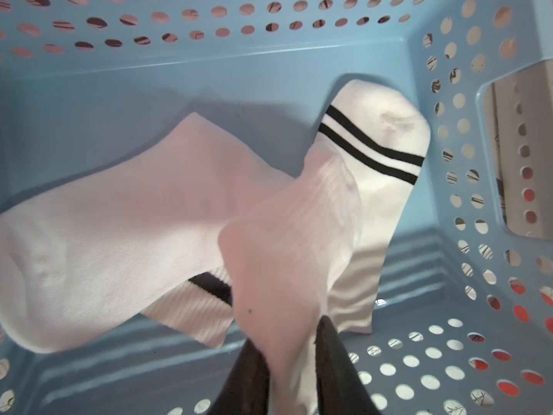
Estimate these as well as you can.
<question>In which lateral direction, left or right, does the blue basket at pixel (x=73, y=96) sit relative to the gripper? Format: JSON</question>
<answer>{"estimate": "left"}</answer>
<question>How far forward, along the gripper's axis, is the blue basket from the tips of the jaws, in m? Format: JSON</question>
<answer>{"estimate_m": 0.099}</answer>
